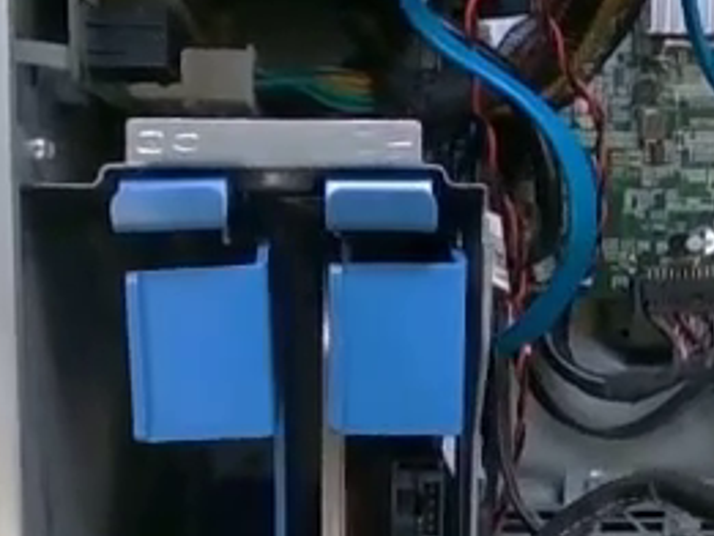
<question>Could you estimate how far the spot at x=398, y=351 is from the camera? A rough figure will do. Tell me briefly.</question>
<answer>Maybe 163 mm.</answer>
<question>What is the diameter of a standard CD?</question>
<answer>A standard CD is 12 centimetres across.</answer>
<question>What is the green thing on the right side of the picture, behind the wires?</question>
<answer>A circuit board</answer>
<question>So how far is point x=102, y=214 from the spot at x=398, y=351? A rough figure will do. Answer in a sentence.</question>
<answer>They're about 52 mm apart.</answer>
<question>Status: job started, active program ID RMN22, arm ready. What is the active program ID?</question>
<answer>The active program ID is RMN22.</answer>
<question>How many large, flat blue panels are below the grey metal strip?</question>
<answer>There are two large, flat blue panels.</answer>
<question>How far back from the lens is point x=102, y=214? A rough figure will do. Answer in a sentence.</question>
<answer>The camera is 173 mm from point x=102, y=214.</answer>
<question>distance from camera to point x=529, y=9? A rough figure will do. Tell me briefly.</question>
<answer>Close to 253 mm.</answer>
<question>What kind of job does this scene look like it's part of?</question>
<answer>Working inside a computer</answer>
